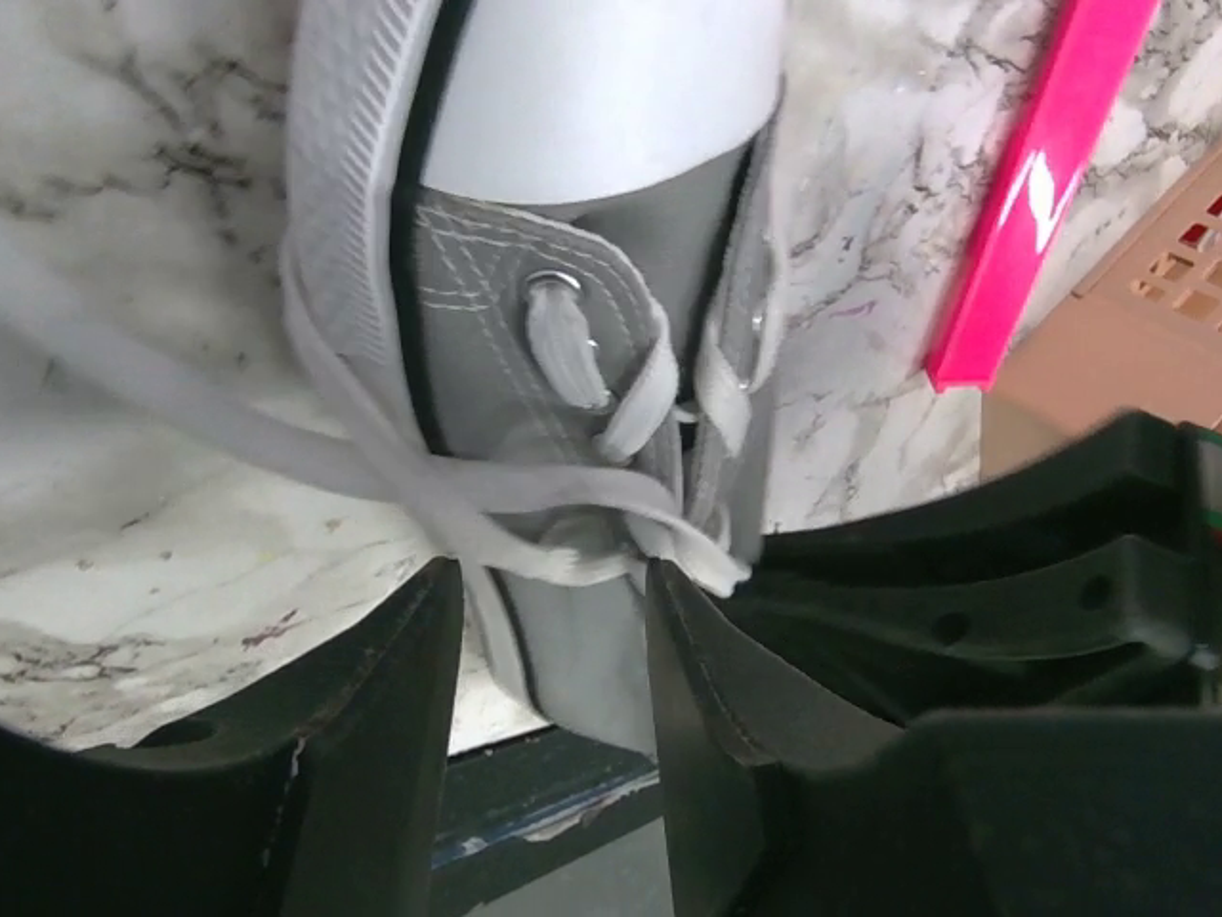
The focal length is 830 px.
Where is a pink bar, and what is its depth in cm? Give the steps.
Position in the image: (980, 306)
Edge pixels: (995, 174), (1068, 203)
Size in the image = sqrt((1068 - 995)**2 + (203 - 174)**2) = 79 px
Physical size ~ 2.8 cm
Distance = focal length * physical size / size in the image = 830 * 2.8 / 79 = 29.4 cm
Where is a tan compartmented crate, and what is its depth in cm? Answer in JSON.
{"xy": [1171, 339], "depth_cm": 38.3}
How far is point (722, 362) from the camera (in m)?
0.141
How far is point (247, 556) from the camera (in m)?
0.181
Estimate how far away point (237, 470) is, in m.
0.166
